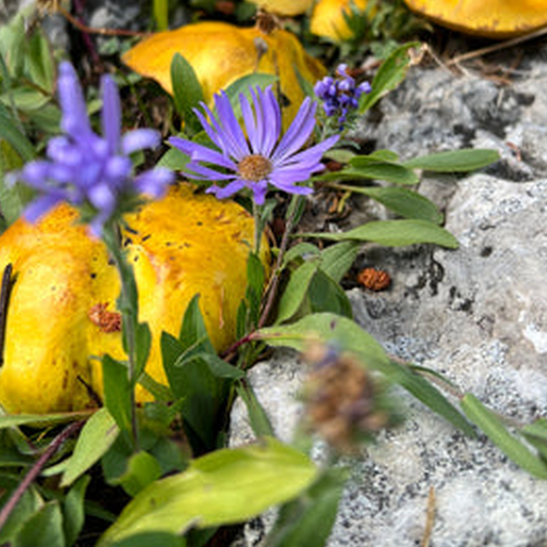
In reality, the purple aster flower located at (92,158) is 2.9 cm wide.
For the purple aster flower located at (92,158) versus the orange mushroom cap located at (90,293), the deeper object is the orange mushroom cap.
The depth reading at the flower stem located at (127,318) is 26.3 cm.
